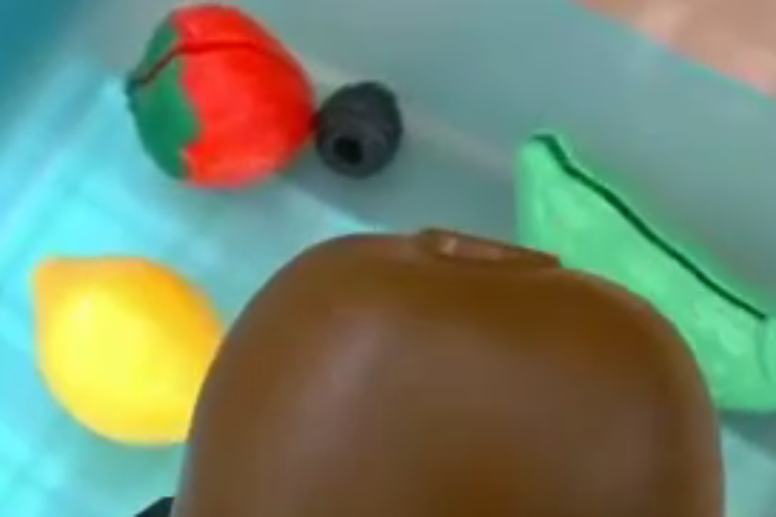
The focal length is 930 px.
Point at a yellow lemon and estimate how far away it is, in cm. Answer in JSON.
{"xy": [118, 344], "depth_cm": 20.9}
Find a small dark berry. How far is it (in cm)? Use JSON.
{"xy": [358, 129], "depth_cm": 24.0}
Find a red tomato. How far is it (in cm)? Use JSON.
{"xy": [221, 92], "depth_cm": 22.2}
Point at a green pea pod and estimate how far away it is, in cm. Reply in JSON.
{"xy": [674, 287], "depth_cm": 21.8}
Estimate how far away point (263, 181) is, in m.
0.259
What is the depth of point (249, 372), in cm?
7.5
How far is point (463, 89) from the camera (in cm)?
24.9
